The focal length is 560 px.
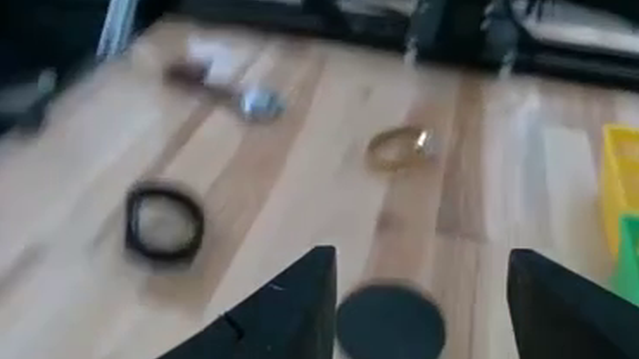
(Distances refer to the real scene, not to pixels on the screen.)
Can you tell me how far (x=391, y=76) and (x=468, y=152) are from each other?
0.485 ft

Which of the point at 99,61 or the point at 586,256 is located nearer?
the point at 586,256

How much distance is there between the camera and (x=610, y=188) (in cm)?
40.2

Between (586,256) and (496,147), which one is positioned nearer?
(586,256)

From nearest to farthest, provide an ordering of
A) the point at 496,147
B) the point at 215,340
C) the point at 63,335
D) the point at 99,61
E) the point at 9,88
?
the point at 215,340, the point at 63,335, the point at 496,147, the point at 9,88, the point at 99,61

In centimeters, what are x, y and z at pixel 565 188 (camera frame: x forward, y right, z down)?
(46.0, 20.9, 0.8)

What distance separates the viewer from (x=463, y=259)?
39.2 centimetres

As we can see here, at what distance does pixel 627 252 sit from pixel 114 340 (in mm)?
309

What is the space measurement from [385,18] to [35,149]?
1.364ft

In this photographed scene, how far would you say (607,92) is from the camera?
0.596 meters

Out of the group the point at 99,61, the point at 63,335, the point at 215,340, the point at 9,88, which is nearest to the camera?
the point at 215,340

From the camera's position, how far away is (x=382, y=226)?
419 mm

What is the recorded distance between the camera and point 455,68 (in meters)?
0.627

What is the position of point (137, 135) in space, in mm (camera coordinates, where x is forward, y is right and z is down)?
(503, -156, -38)

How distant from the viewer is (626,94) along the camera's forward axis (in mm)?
594

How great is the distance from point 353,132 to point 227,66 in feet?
0.580

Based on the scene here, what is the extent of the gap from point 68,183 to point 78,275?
10.1cm

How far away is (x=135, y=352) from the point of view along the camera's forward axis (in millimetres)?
331

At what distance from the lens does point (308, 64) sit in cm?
62.2

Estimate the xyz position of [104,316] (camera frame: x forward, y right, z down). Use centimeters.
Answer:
(35.1, -12.8, 8.2)

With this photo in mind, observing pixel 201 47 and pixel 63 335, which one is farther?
pixel 201 47

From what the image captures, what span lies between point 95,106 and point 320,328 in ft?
1.655

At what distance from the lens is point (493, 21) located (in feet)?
2.046
